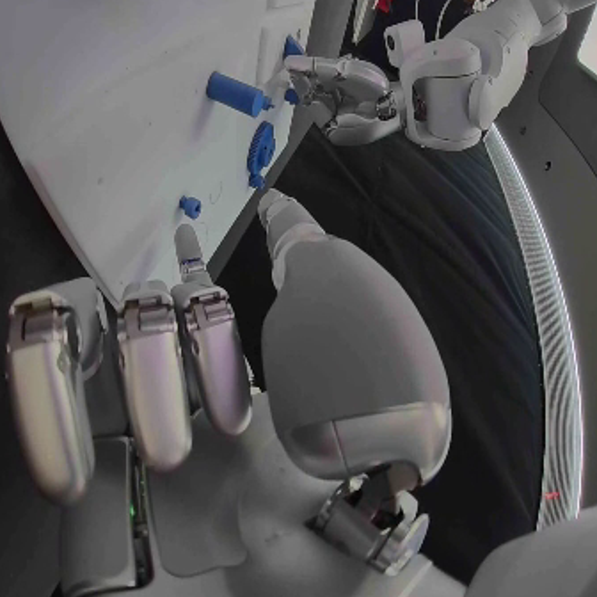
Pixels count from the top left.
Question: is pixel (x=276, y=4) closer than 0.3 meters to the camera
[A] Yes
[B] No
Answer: [A] Yes

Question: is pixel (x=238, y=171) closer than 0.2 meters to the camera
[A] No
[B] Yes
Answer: [A] No

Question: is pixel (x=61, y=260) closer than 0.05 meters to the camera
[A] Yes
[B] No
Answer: [B] No

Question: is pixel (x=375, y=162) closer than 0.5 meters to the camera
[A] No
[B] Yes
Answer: [A] No

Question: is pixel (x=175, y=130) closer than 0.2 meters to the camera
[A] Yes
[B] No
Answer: [A] Yes

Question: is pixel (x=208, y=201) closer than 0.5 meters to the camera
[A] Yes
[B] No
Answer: [A] Yes

